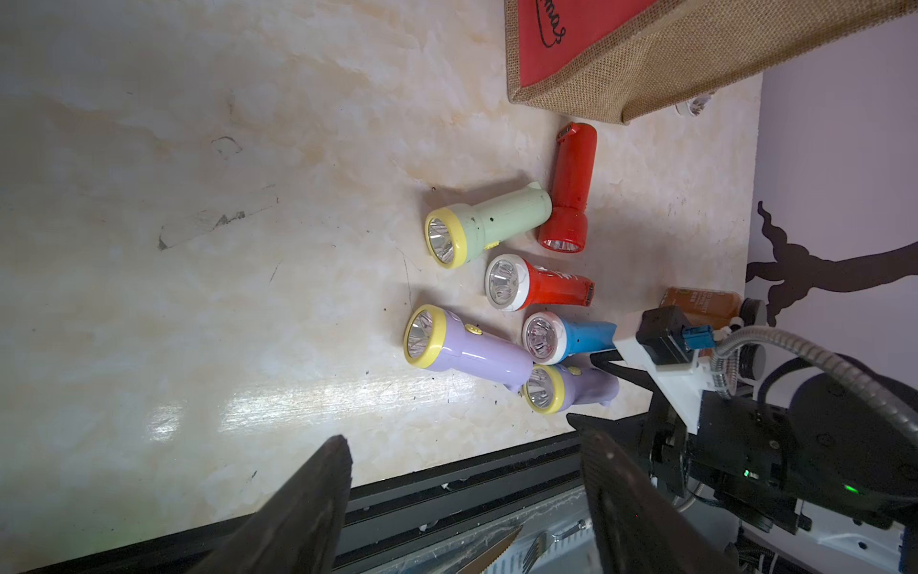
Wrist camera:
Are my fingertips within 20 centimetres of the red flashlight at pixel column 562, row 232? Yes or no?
No.
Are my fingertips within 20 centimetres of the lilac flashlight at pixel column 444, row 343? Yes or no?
Yes.
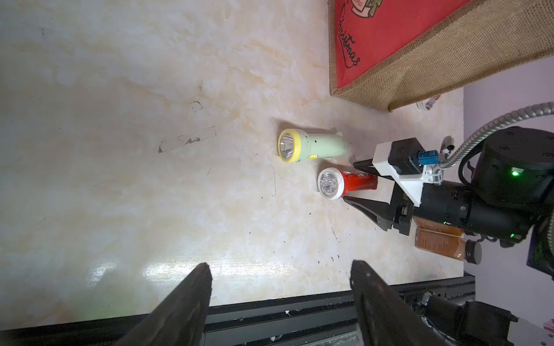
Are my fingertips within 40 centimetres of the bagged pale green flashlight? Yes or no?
Yes.
